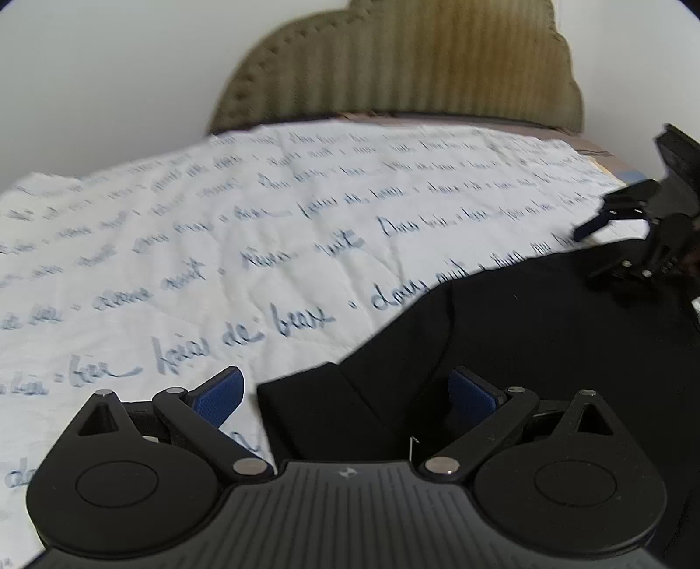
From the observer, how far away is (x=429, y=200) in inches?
13.31

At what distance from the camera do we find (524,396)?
89 millimetres

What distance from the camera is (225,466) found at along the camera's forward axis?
2.42 inches

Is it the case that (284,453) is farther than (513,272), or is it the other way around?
(513,272)

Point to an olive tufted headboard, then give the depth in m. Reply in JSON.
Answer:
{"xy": [403, 65], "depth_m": 0.820}

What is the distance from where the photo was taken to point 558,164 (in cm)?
59.7

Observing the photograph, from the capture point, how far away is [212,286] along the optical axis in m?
0.21

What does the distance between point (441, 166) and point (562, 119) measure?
65.46 inches

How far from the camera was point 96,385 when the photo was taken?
0.14 meters

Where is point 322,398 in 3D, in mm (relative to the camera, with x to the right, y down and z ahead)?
(-12, 52, 153)

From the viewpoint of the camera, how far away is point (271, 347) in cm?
18.0

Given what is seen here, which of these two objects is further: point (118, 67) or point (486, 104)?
point (486, 104)

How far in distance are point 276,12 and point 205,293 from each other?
2.667ft

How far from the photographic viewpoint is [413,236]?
27.9cm

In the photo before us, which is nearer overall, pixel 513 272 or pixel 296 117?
pixel 513 272

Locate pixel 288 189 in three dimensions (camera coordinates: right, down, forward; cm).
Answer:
(-6.0, -10.5, 32.3)

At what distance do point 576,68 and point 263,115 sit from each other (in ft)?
6.00

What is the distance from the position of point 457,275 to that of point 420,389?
0.11 meters
